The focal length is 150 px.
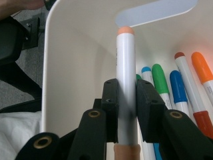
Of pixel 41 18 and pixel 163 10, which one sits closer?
pixel 163 10

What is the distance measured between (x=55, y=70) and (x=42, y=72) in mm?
1086

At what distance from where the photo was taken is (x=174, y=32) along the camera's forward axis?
17.7 cm

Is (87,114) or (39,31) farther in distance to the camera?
(39,31)

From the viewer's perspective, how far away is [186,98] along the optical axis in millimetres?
185

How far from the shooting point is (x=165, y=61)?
0.710ft

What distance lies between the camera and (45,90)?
85 mm

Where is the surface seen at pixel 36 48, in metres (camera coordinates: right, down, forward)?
(-0.563, -0.255, 1.183)

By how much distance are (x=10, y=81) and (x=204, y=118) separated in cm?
45.4

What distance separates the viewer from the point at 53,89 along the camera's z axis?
0.093 metres

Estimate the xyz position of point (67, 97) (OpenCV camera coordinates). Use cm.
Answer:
(-2.8, 1.3, 10.6)

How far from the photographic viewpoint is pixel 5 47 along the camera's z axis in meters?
0.272

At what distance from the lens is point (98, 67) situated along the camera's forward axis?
18.2 centimetres

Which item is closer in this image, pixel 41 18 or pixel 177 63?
pixel 177 63

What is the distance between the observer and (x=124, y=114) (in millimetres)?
90

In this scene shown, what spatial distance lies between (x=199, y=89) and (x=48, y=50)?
198mm

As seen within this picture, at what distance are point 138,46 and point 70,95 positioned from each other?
0.123 metres
